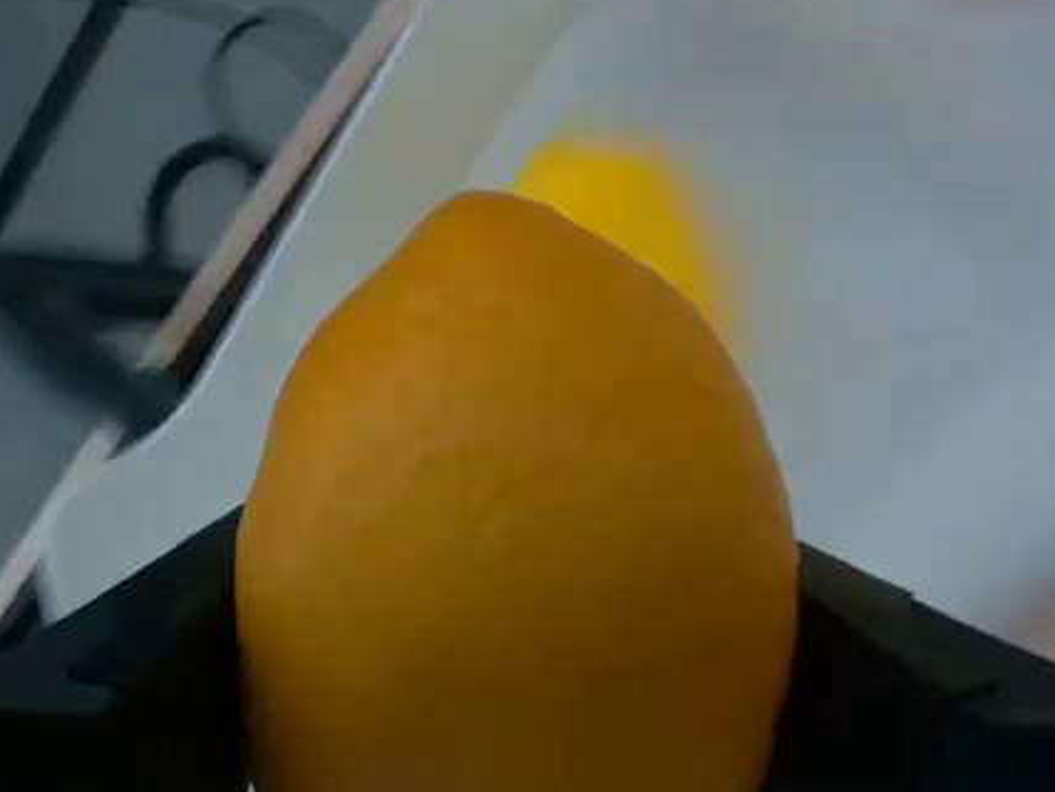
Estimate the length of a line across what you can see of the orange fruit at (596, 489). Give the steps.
True span ≈ 5.0 cm
Edges: (251, 489), (783, 489)
Span in the image = 783 - 251 = 532 px
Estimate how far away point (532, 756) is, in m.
0.07
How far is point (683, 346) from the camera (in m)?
0.07
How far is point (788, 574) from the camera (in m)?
0.07
